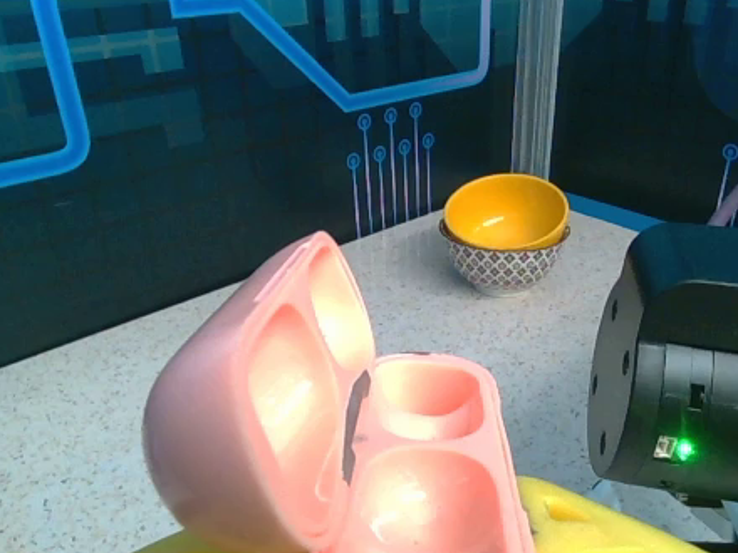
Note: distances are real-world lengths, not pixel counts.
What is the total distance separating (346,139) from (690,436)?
0.582m

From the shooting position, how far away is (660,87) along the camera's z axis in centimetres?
71.3

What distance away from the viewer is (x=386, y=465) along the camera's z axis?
0.073m

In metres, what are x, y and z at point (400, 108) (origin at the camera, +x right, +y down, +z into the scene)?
(0.035, -0.187, 0.726)

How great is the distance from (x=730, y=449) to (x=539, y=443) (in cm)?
28.6

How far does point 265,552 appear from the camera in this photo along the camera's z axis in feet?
0.199

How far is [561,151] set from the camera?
0.850m

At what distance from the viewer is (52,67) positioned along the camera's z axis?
503 millimetres

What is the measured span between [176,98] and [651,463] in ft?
1.687

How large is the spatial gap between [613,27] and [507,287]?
14.54 inches

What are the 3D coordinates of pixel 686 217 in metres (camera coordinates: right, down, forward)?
(0.371, -0.069, 0.737)

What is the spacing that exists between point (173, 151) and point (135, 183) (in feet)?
0.142

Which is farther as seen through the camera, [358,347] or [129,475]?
[129,475]

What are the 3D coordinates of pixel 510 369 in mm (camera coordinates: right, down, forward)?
(110, 72, 498)

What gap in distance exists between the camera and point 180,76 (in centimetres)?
56.4

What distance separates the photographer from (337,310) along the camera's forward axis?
0.298 feet

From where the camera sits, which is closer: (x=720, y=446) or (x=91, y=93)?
(x=720, y=446)

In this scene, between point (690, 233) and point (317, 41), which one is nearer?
point (690, 233)

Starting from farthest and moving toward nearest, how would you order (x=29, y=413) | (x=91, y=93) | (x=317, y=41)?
(x=317, y=41) > (x=91, y=93) > (x=29, y=413)

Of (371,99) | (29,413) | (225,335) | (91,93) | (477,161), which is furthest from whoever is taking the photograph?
(477,161)

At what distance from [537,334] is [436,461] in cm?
48.9

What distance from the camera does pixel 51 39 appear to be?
0.496 m

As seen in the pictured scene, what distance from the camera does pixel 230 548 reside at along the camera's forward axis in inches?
2.40
